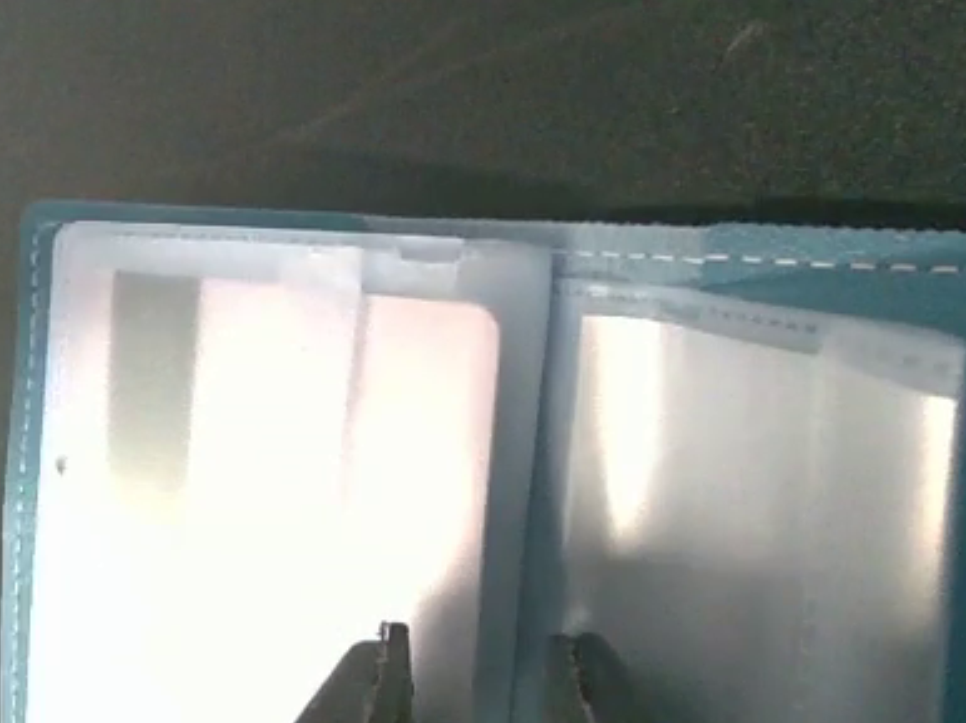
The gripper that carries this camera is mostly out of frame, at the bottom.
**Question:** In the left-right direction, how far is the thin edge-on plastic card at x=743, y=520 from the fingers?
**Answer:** right 22 millimeters

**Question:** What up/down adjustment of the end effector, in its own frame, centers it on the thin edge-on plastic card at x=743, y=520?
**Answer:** up 21 millimeters

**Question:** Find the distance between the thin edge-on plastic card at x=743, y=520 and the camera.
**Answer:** 85 millimeters

